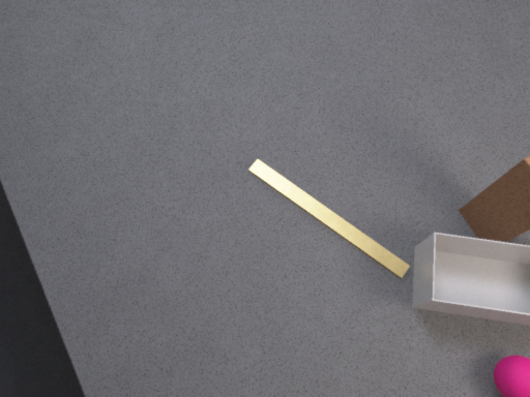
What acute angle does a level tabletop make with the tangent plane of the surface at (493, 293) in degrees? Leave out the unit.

0

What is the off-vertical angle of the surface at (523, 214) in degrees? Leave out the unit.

0

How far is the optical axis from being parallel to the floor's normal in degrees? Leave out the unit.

19

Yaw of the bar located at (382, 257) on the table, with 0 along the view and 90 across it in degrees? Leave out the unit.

51

